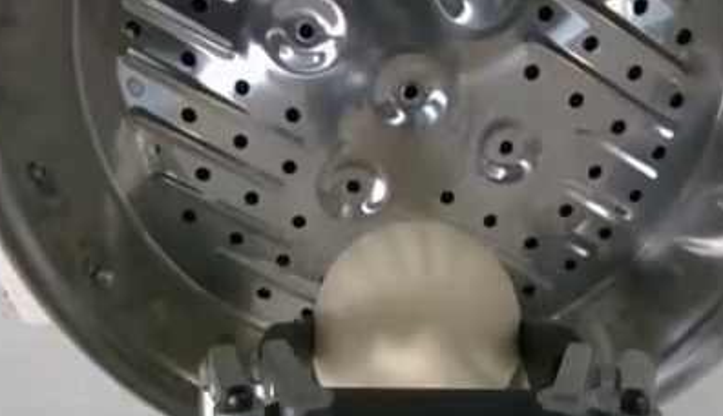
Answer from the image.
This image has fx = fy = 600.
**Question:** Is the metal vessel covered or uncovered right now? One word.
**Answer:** Uncovered

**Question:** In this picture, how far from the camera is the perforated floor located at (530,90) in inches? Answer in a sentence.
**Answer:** The camera's distance to the perforated floor located at (530,90) comes out to 10.0 inches.

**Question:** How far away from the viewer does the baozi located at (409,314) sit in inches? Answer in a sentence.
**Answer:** In this image, the depth of the baozi located at (409,314) is roughly 8.5 inches.

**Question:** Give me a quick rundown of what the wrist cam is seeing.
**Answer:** The camera looks down into a round, shiny metal vessel with a perforated floor, like a steamer. A pale, rounded bun with pleats sits between the gripper jaws at the bottom of the view. No other food is visible on the visible part of the floor.

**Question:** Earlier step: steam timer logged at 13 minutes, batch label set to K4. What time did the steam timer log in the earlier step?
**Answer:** The steam timer logged 13 minutes.

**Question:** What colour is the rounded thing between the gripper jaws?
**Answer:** It's a creamy off-white.

